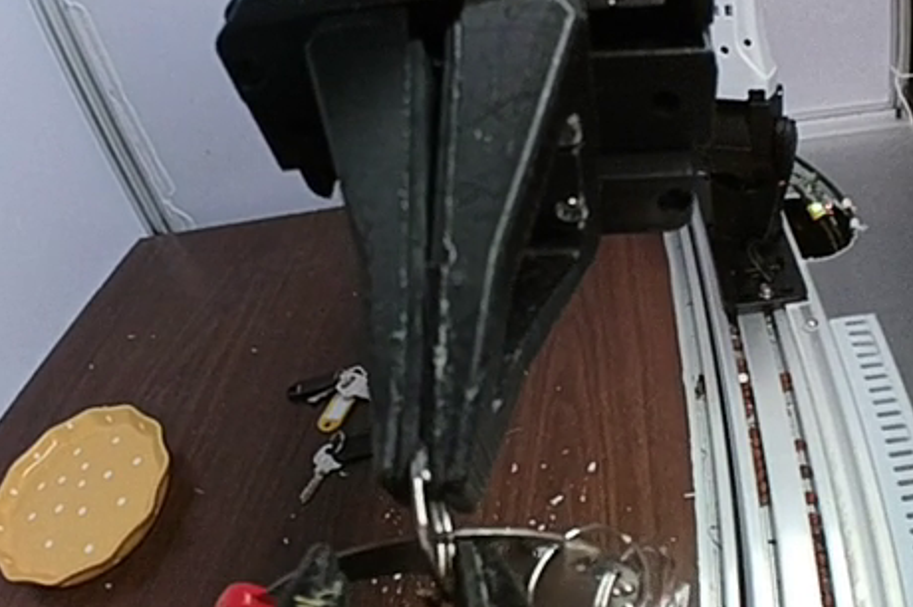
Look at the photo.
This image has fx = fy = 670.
What's the approach distance from the fingertips to the silver key at (x=326, y=465)?
Answer:
0.29 meters
Must the jaws be moved left so they line up with the silver key at (x=326, y=465)? (yes/no)
Answer:
yes
